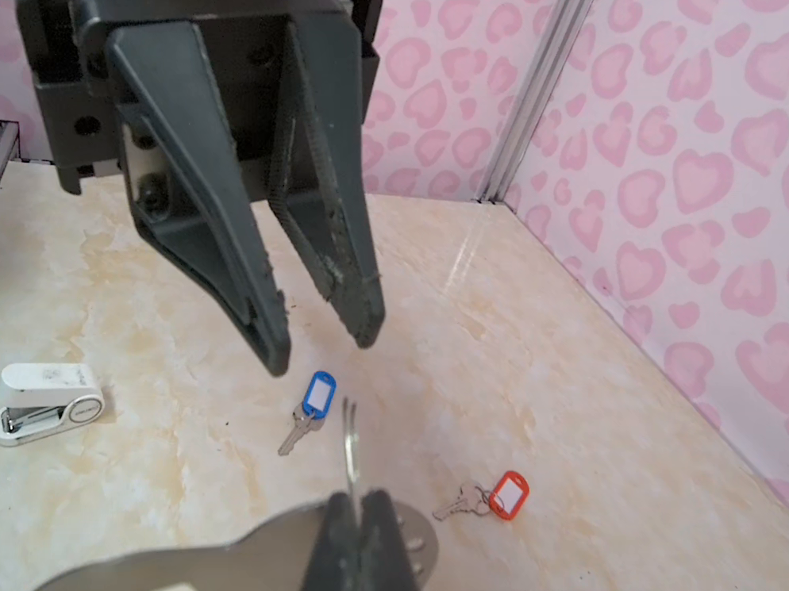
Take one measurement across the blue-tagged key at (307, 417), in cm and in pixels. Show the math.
True size ≈ 7.3 cm
Edges: (287, 454), (331, 376)
Apparent size = √((331 - 287)² + (454 - 376)²) = 90 px
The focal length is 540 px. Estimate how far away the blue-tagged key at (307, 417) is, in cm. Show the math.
Distance = focal length · true size / apparent size = 540 · 7.3 / 90 = 43.8 cm
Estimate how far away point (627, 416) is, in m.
0.542
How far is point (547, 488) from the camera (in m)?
0.440
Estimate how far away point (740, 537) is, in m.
0.456
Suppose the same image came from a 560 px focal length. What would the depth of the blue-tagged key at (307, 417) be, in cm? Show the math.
Distance = focal length · true size / apparent size = 560 · 7.3 / 90 = 45.4 cm
